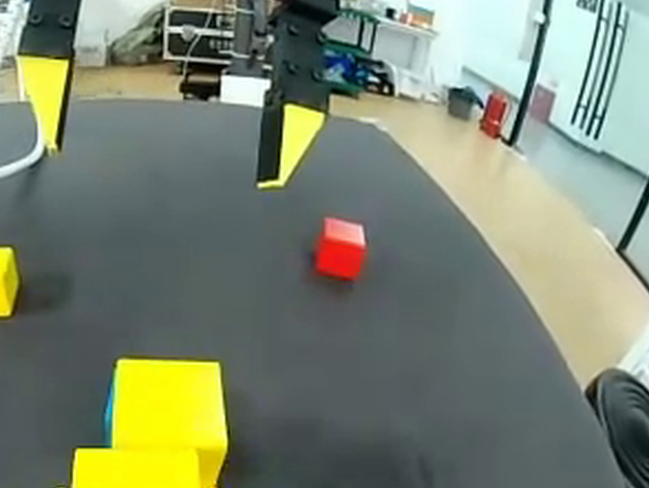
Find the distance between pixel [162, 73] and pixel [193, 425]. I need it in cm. Close to 384 cm.
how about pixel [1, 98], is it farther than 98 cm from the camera Yep.
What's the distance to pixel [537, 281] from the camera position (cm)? Around 218 cm.
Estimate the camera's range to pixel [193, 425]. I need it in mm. 109 mm, roughly.
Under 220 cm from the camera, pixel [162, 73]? Nope.
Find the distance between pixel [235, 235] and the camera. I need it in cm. Roughly 35 cm.
